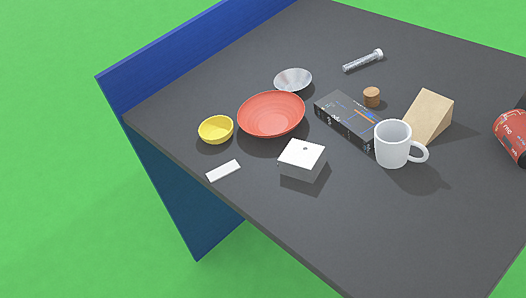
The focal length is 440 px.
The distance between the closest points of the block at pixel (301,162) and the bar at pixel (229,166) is 0.098 m.
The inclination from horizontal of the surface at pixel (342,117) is 0 degrees.
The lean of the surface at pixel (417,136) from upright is 56 degrees.
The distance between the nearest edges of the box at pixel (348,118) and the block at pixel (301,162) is 0.079 m.
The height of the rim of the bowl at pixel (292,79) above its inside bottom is 0.028 m.
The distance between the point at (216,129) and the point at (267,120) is 0.136 m.
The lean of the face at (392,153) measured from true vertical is 2 degrees.
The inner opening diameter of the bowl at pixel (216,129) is 0.083 m.
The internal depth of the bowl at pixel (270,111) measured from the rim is 0.041 m.
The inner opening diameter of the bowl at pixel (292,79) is 0.100 m.
